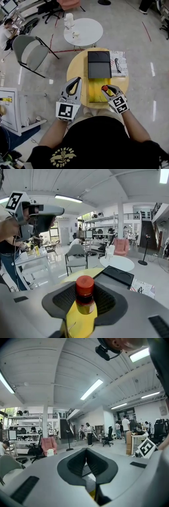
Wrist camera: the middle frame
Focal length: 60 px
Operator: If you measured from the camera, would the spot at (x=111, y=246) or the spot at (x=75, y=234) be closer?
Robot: spot at (x=111, y=246)
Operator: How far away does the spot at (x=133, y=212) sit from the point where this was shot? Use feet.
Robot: 16.0
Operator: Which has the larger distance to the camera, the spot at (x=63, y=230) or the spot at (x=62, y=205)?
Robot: spot at (x=63, y=230)
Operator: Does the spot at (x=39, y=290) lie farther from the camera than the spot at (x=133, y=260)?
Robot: nope
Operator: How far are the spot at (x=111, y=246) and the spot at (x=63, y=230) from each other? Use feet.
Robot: 18.3
